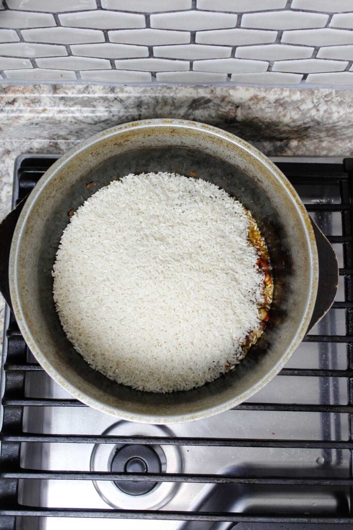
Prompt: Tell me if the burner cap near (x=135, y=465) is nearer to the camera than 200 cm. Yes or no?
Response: yes

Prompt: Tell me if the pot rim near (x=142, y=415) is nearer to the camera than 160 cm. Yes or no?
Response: yes

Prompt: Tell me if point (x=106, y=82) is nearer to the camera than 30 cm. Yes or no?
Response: no

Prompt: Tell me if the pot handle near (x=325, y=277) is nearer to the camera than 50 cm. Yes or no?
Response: no

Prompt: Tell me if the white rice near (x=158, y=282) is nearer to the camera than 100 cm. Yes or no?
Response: yes

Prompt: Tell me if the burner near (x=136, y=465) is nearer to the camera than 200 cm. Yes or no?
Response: yes

